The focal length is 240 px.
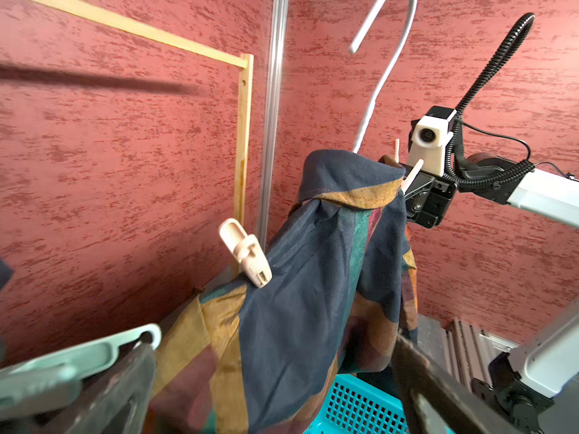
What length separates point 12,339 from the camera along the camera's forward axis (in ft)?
1.168

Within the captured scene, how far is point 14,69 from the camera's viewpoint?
0.284 metres

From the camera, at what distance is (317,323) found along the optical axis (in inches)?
7.24

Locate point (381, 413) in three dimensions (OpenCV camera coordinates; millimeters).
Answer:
(162, 328, 448)

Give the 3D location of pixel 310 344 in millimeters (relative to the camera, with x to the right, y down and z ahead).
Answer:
(15, 88, 182)

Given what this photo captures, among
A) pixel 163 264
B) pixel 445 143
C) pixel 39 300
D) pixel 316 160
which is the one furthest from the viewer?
pixel 163 264

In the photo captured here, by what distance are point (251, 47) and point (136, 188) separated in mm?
502

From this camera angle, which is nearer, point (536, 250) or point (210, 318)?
point (210, 318)

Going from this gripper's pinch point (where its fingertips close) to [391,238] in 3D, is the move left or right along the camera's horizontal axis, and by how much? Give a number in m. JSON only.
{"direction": "right", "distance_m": 0.118}

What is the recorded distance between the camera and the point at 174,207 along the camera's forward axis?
58.4 centimetres

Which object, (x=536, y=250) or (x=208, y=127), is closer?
(x=208, y=127)

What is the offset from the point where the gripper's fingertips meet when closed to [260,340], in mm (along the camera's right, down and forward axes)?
(-15, 32, 76)

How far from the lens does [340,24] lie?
2.369ft

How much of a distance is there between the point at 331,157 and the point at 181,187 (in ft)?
1.619

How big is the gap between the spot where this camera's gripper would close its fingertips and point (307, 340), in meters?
0.096

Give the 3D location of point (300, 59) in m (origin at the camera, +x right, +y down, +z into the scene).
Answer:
(0.034, -0.481, 0.793)

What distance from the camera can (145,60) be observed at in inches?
16.92

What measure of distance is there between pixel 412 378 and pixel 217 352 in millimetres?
118

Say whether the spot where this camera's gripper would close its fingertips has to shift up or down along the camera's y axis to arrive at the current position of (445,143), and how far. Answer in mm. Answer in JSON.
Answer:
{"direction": "up", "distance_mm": 140}

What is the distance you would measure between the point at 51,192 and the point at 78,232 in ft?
0.255

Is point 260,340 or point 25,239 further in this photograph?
point 25,239

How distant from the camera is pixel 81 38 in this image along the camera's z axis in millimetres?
336

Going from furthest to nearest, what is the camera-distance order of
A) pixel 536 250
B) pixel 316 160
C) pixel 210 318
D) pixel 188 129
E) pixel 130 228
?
pixel 536 250, pixel 188 129, pixel 130 228, pixel 316 160, pixel 210 318

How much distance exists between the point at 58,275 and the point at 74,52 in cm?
33.3

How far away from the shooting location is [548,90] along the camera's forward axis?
0.595 m

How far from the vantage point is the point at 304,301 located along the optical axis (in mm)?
189

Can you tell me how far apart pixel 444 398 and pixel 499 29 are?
82.6 cm
